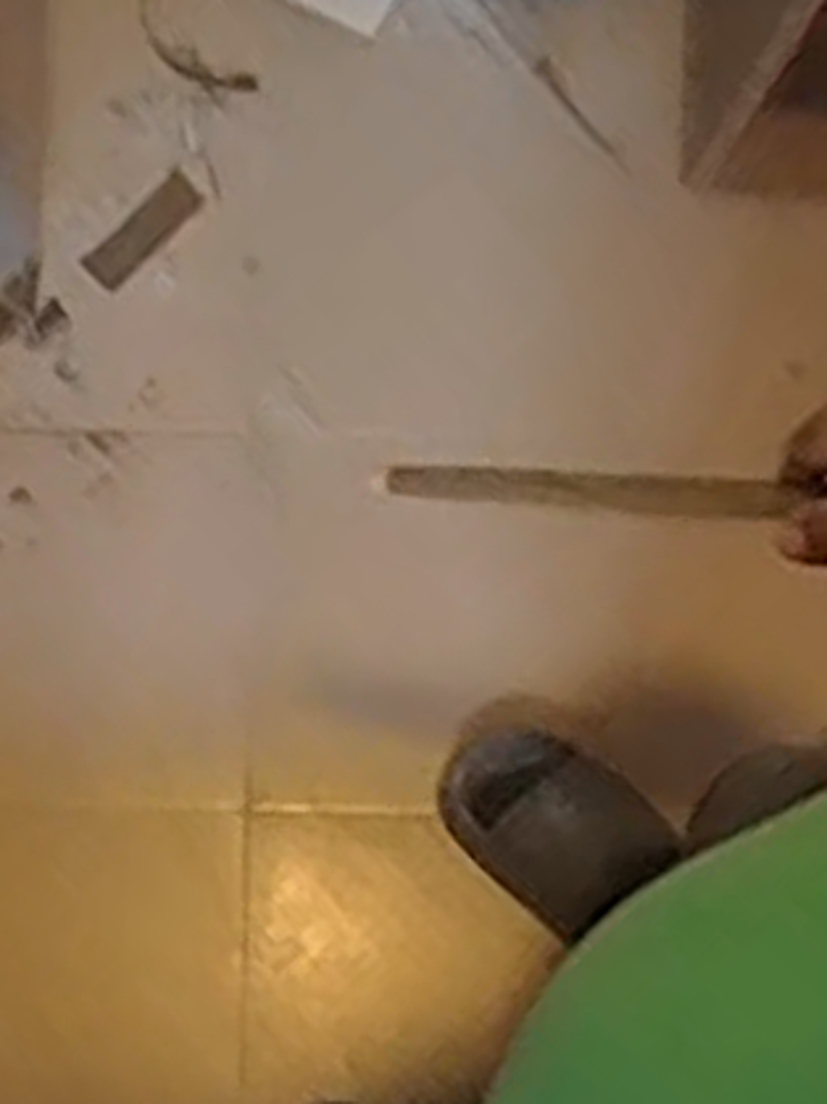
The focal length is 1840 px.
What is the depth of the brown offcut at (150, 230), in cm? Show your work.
Endpoints: (93, 281), (194, 182)
True size ≈ 11.6 cm
Size in the image = √((194 - 93)² + (281 - 182)²) = 141 px
Depth = focal length × true size / size in the image = 1840 × 11.6 / 141 = 151.4 cm
